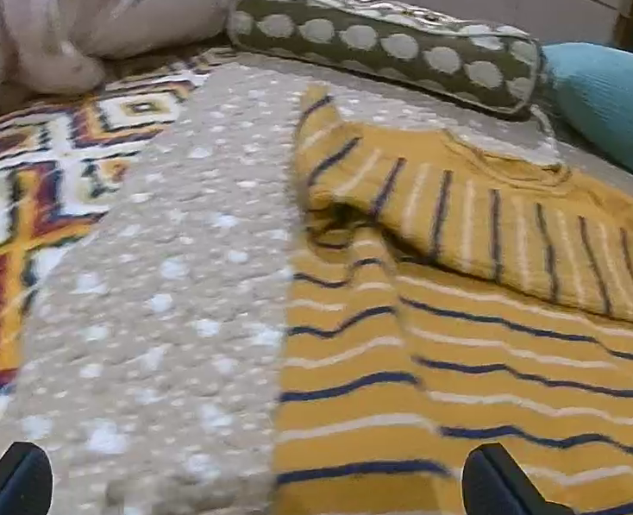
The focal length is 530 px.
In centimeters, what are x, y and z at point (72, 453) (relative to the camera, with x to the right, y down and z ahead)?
(-8.9, 7.1, 17.0)

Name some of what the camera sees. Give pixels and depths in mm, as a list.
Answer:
- bed (167, 273): 278 mm
- mustard striped sweater (478, 411): 228 mm
- dotted olive bolster (383, 44): 618 mm

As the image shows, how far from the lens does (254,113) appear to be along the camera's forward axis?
0.490m

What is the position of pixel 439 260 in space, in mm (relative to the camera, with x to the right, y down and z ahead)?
(75, 1, 316)

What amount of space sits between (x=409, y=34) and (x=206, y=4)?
0.825 feet

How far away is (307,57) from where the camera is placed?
65.2 cm

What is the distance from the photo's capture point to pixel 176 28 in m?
0.583

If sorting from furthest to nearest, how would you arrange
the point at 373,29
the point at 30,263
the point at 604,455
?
the point at 373,29 > the point at 30,263 > the point at 604,455

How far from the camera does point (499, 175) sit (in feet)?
1.522

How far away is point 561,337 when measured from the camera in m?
0.289

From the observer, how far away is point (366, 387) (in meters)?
0.206

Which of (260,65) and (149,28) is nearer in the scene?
(149,28)

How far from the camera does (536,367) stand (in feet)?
0.867

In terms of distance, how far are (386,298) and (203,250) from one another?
11.0 centimetres

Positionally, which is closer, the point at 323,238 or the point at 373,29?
the point at 323,238

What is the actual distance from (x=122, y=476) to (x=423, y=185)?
306mm

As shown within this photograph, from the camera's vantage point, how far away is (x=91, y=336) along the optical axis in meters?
0.227

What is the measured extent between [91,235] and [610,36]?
237.4 cm
